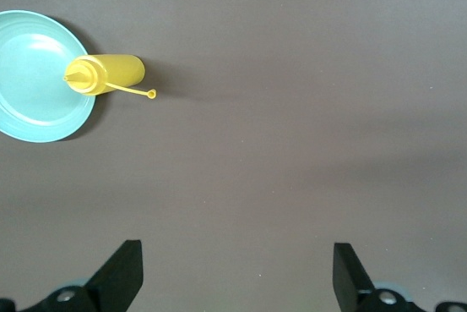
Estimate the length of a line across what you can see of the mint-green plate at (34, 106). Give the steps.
Real span ~ 19.3 cm
Opposite edges: (42, 15), (42, 141)
Span in the image = 141 - 15 = 126 px
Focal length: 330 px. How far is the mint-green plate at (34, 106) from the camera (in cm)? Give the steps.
Depth = focal length * real span / span in the image = 330 * 19.3 / 126 = 50.5 cm
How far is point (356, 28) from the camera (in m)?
0.509
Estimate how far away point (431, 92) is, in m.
0.536
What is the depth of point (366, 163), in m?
0.563
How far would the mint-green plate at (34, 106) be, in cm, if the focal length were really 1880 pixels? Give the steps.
Depth = focal length * real span / span in the image = 1880 * 19.3 / 126 = 288.0 cm
